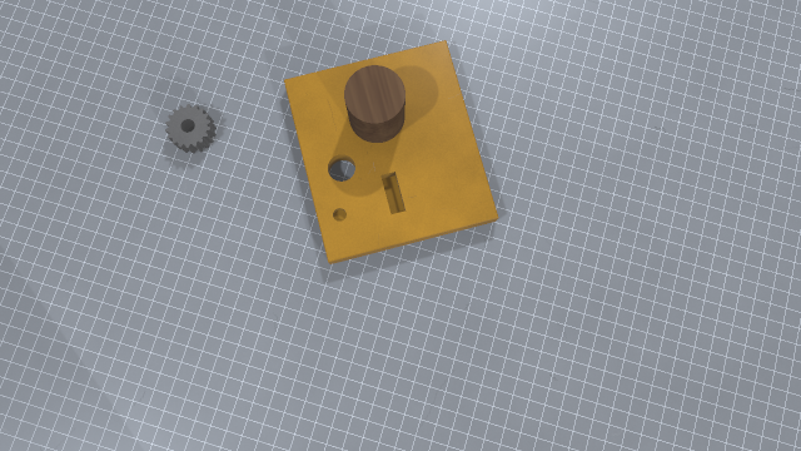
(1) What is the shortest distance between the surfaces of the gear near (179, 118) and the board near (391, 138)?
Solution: 43 millimeters
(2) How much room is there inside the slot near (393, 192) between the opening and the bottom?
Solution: 8 millimeters
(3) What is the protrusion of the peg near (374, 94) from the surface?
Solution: 31 millimeters
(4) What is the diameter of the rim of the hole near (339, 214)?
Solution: 7 millimeters
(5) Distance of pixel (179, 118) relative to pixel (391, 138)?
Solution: 114 millimeters
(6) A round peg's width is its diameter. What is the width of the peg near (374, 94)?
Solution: 30 millimeters
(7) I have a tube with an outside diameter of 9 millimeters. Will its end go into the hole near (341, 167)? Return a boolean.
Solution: True
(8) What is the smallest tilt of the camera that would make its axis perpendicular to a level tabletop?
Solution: 10°
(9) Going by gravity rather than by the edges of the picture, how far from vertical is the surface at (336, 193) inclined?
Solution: 90°
